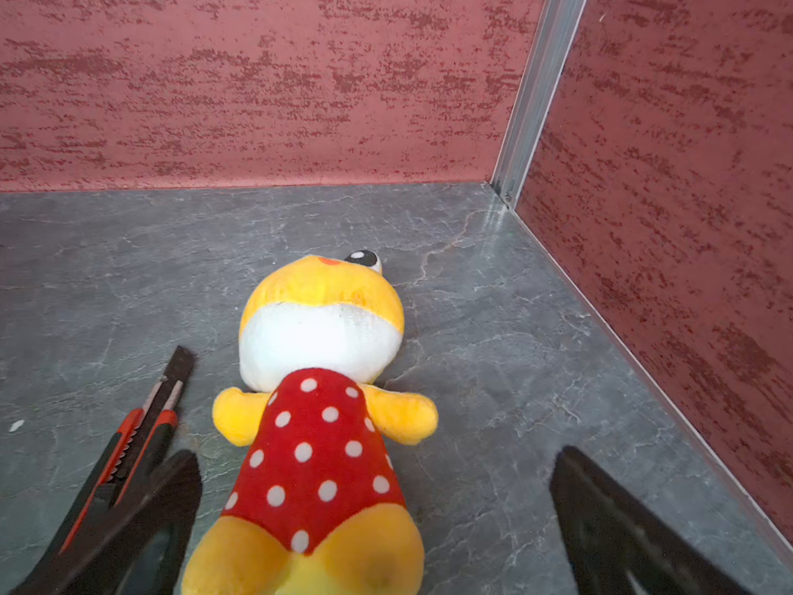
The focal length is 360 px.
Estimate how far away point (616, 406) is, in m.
0.271
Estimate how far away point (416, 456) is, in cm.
23.6
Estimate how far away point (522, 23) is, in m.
0.437
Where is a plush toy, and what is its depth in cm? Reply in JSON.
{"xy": [314, 530], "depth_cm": 15.5}
